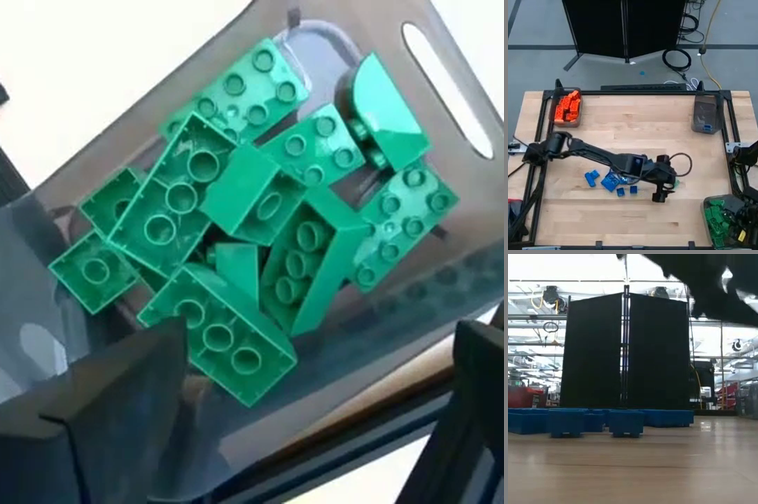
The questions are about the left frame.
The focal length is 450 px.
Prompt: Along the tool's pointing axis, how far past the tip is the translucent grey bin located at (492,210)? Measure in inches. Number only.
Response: 5.1

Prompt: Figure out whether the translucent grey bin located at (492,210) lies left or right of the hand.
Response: right

